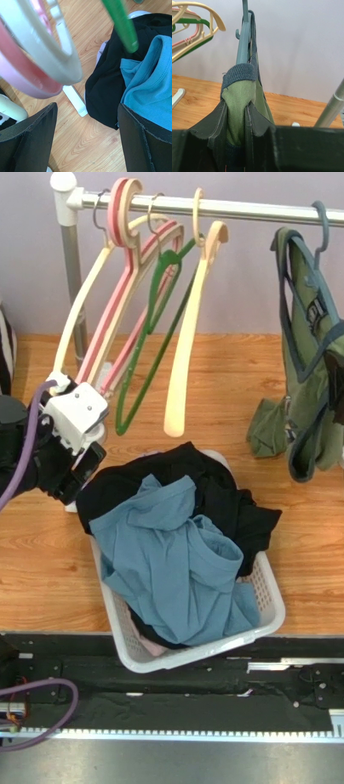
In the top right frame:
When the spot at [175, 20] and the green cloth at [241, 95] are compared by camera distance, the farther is the spot at [175, 20].
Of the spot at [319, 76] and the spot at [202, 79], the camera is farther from the spot at [202, 79].
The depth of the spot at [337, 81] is 0.690 meters.
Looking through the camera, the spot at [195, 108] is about 0.659 meters away.
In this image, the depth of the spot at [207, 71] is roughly 0.756 meters.
